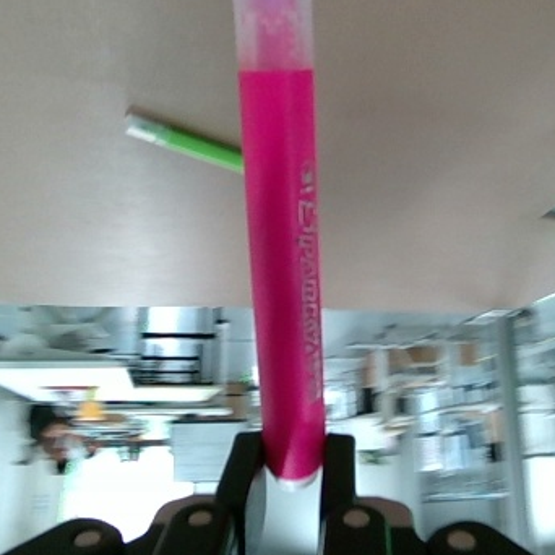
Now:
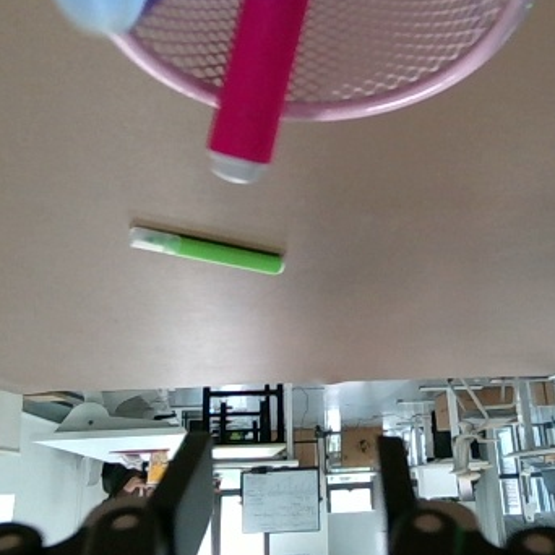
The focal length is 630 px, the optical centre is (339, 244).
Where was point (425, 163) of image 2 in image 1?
[400, 67]
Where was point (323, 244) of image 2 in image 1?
hidden
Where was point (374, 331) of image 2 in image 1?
[327, 250]
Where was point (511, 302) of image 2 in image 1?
[455, 225]
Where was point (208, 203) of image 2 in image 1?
[202, 93]
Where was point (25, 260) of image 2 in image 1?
[15, 142]
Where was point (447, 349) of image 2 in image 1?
[391, 276]
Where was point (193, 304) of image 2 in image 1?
[165, 206]
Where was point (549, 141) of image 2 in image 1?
[506, 55]
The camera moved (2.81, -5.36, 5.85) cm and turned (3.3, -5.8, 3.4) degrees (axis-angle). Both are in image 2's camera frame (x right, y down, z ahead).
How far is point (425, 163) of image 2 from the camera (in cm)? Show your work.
Match in image 1: (400, 67)
Lens distortion: small
With the camera's turn undone = (400, 67) rotated by (-3.3, 5.8, -3.4) degrees = (454, 98)
Parallax in y = 98 - 163 = -65 px
Pixels from centre = 98 - 244 = -146 px
Depth = (focal length * move down - pixels from centre * move ahead) / parallax = (630 * (-5.36) - (-146) * 5.85) / (-65) = (-3376.8 - (-854.1)) / (-65) = -2522.7 / (-65) = 38.8 cm
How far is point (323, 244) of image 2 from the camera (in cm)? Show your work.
Match in image 1: hidden, so can't triangulate
Estimated depth ~ 49.9 cm
